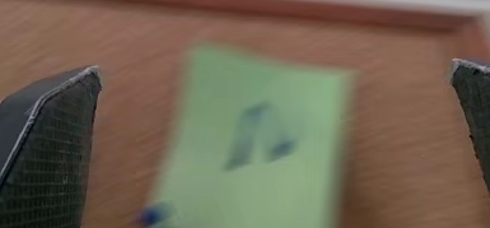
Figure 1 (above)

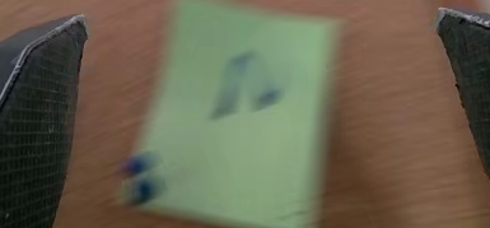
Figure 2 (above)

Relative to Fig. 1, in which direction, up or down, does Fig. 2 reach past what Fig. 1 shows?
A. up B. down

B. down

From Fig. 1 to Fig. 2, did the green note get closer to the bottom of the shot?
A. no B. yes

A. no

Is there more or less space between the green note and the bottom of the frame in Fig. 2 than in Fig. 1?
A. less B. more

B. more

